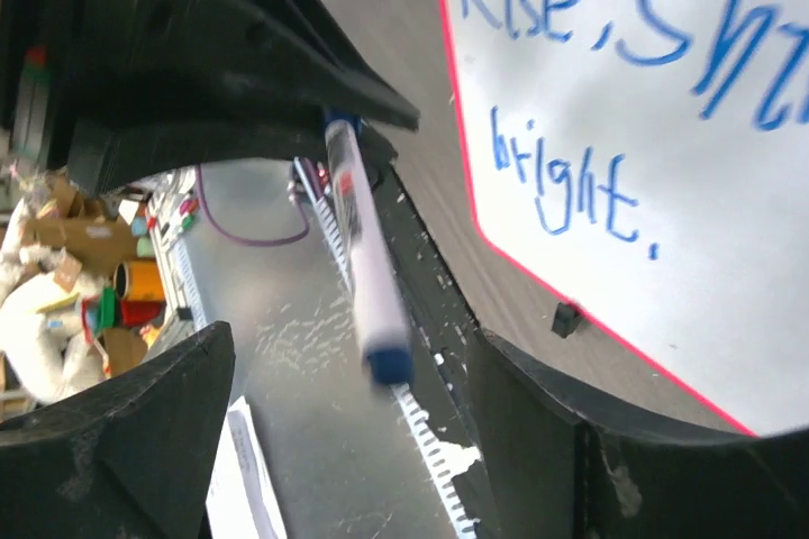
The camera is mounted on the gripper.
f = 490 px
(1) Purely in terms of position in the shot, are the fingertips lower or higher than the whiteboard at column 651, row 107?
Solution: Lower.
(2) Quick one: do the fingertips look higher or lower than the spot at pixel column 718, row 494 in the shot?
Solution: Higher.
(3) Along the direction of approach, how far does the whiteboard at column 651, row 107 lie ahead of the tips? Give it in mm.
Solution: About 111 mm.
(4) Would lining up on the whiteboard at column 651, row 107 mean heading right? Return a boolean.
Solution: True
